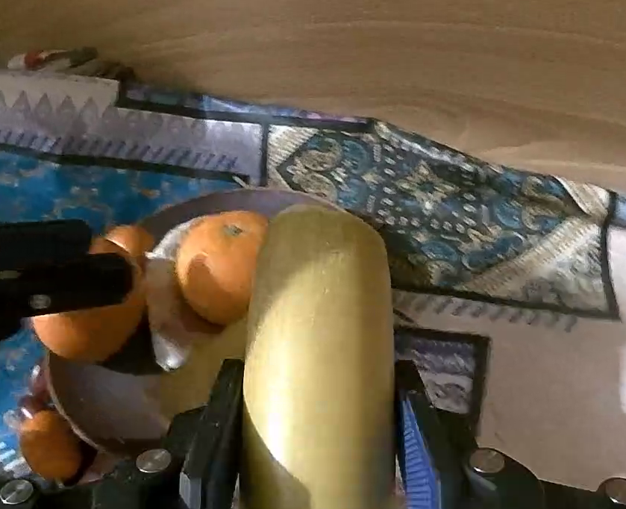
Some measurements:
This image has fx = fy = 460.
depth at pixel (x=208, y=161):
33.9 cm
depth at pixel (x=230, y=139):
33.1 cm
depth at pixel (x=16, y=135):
27.4 cm
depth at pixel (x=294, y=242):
11.6 cm
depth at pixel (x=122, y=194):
32.7 cm
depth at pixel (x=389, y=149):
29.4 cm
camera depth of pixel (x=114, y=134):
30.9 cm
